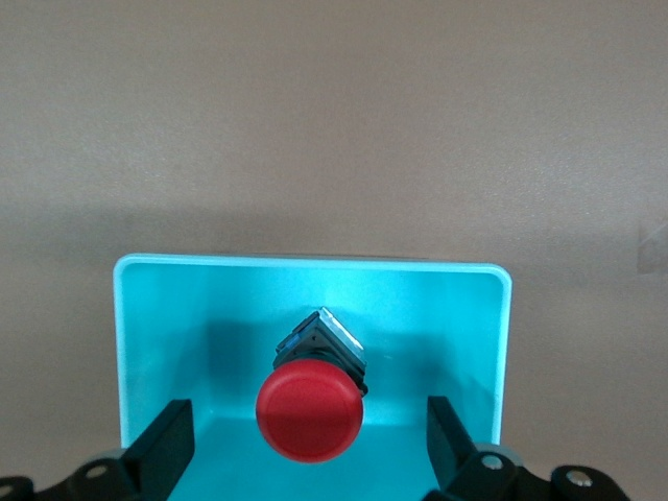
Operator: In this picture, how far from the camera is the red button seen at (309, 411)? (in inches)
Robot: 5.6 in from the camera.
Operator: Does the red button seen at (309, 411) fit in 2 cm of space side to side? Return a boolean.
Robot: False
